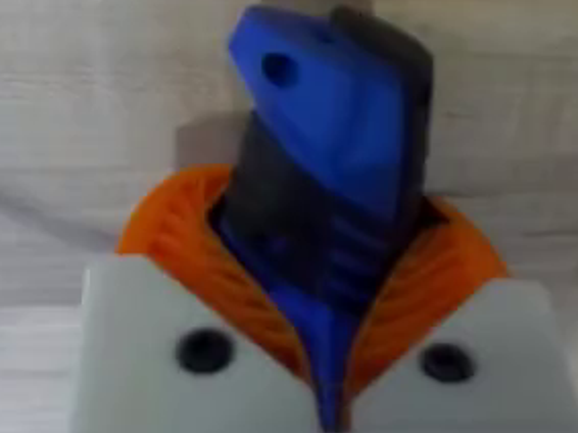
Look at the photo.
Give me the difference in range between the spot at pixel x=68, y=133 and the spot at pixel x=323, y=219, the first being farther. In centimetres, please. Number only.
Answer: 2.6
Can you estimate how far the spot at pixel x=64, y=111 is from the spot at pixel x=468, y=90? In centimetres, please. Number only.
Answer: 10.4
How far away from the viewer does the spot at pixel x=64, y=111 sit? In centimetres, please. Number only.
Answer: 19.0
From this vantage point, how far off is the spot at pixel x=68, y=225? In centimetres, please. Number only.
Answer: 20.8
